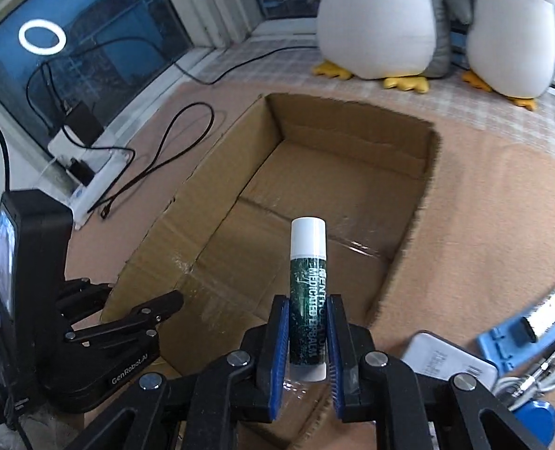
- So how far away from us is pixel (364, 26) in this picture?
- 262 mm.
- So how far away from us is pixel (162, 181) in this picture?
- 343 mm.
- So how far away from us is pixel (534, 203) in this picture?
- 185 mm.
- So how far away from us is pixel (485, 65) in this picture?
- 236 mm.
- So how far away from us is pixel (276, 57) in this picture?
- 434 mm.
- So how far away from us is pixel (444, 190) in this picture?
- 222 mm.
